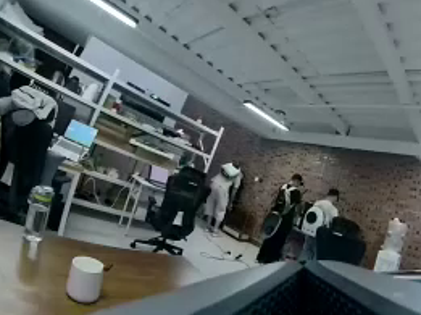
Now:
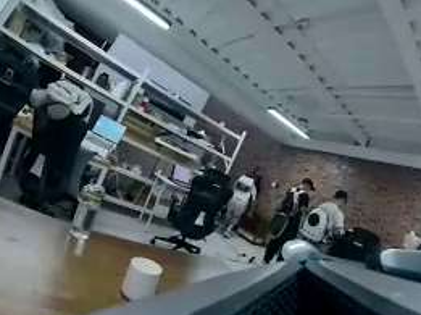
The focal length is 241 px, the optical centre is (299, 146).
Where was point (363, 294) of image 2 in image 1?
on the gripper
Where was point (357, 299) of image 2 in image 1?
on the gripper
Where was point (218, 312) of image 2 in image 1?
on the gripper
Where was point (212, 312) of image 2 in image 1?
on the gripper
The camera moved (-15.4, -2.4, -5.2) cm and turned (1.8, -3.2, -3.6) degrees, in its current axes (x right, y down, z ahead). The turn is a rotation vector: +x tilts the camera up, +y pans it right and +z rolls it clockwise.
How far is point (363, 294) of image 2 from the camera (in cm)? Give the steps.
Same point in image 1: it moves with the camera, so can't triangulate
Depth by eye ≈ 7.6 cm
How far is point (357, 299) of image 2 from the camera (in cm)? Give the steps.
Same point in image 1: it moves with the camera, so can't triangulate
Depth by eye ≈ 7.5 cm
